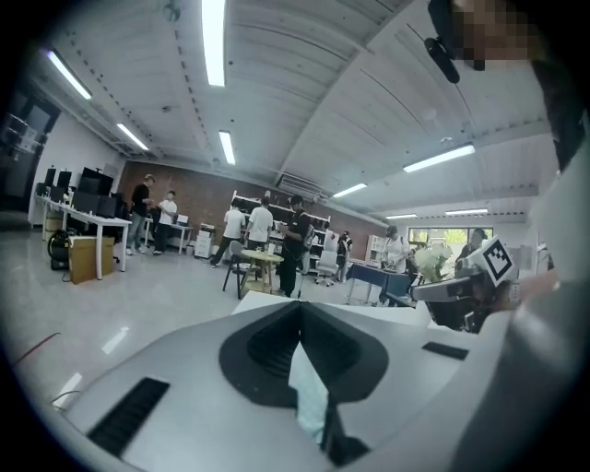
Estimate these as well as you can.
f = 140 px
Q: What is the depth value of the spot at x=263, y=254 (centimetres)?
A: 185.6 centimetres
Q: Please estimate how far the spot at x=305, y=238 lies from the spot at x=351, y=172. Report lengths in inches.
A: 92.4 inches
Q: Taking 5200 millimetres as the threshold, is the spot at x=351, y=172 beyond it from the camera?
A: no
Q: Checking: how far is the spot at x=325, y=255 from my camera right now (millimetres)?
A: 3847 millimetres
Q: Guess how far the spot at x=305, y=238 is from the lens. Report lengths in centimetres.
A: 197.9 centimetres
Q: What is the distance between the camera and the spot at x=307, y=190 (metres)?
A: 4.218 metres
